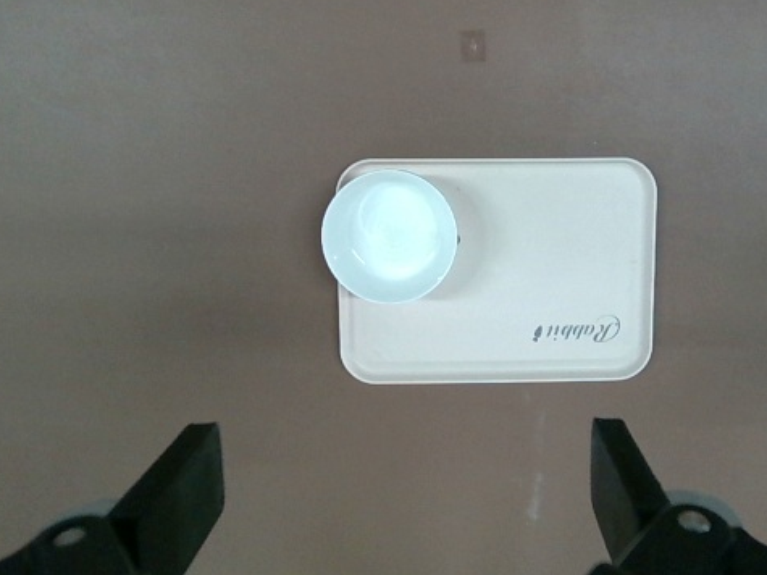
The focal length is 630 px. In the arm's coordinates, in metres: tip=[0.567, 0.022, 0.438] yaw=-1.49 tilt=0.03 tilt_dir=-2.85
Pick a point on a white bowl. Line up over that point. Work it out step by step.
White bowl: at (388, 222)
Going straight down, the gripper lands at: (435, 213)
Error right in the picture ≈ -0.045 m
Error up in the picture ≈ -0.009 m
Picture right, in the arm's axes = (cos(yaw), sin(yaw)) = (cos(-1.49), sin(-1.49)) = (0.081, -0.997)
Picture up, in the arm's axes = (-sin(yaw), cos(yaw)) = (0.997, 0.081)
Move = error right × picture right + error up × picture up = -0.045 × (0.081, -0.997) + (-0.009) × (0.997, 0.081) = (-0.013, 0.044) m
New position = tip + move = (0.567, 0.022) + (-0.013, 0.044) = (0.554, 0.066) m
Distance to move = √((-0.013)² + 0.044²) = 0.046 m
Lined up before the move (within 0.02 m)? 0.046 ≥ 0.02, so no
